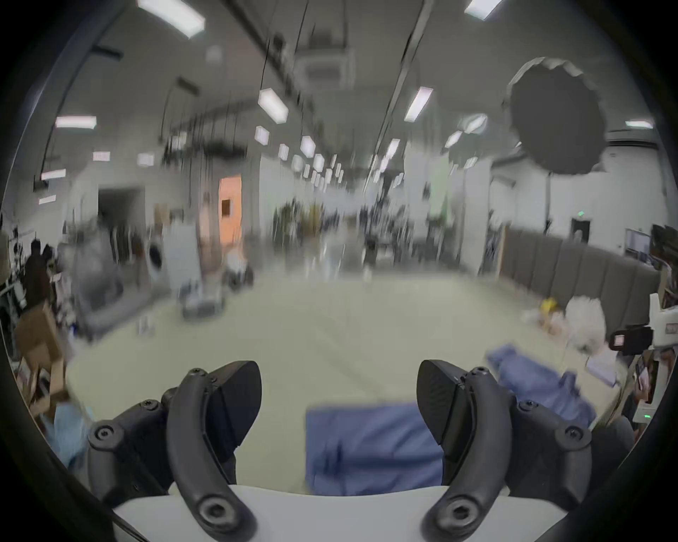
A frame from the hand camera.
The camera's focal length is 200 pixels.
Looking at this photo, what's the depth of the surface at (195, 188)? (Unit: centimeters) 576.7 cm
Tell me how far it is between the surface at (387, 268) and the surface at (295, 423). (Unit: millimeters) 3170 mm
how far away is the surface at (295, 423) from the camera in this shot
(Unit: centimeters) 30.1 cm
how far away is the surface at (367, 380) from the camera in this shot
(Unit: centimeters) 41.2 cm
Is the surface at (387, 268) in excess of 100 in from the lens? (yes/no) yes
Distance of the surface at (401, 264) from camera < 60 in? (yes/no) no
